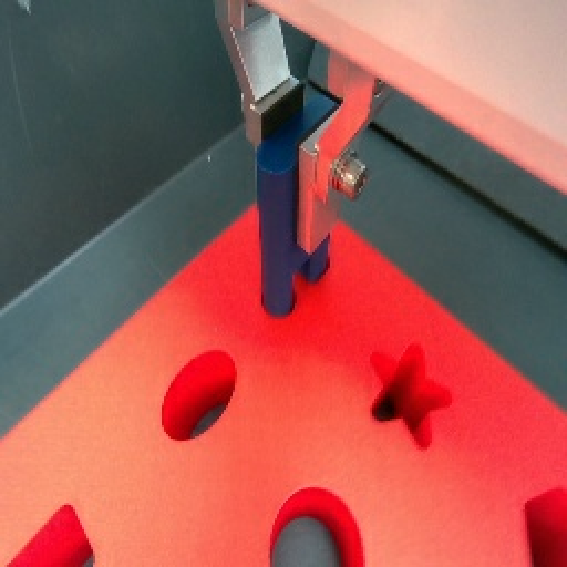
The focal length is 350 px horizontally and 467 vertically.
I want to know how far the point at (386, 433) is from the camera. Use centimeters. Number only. 14.8
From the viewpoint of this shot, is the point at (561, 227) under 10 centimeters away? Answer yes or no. no
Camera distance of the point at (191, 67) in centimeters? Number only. 27.5
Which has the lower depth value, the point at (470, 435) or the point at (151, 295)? point at (470, 435)
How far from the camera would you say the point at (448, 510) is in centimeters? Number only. 13.4
